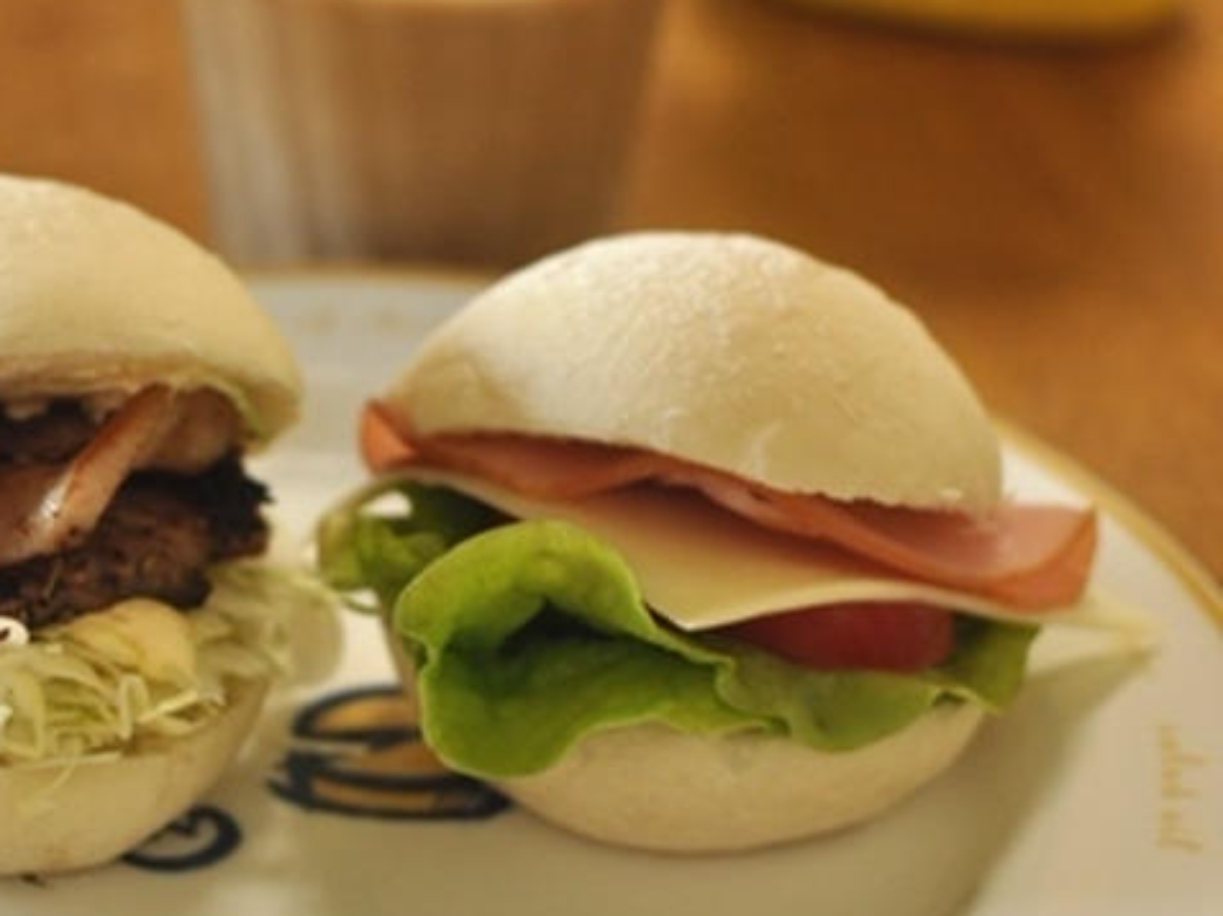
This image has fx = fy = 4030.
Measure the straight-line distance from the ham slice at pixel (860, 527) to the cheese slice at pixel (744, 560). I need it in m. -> 0.015m.
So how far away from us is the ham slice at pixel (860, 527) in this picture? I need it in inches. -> 19.7in.
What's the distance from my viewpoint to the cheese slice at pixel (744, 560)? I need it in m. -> 0.498m.
